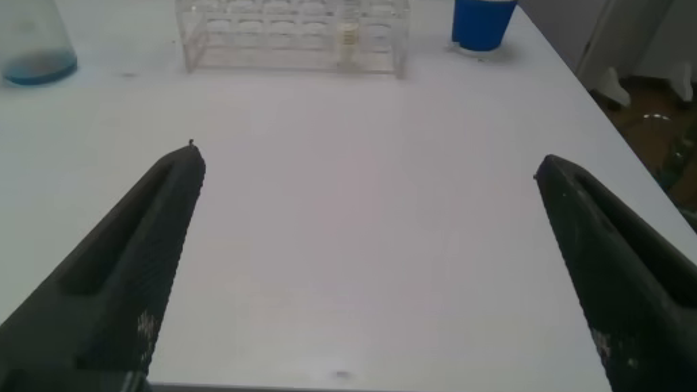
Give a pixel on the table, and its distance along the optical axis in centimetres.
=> [351, 261], 30 centimetres
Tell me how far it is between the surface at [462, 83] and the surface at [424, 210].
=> Roughly 20 centimetres in a straight line.
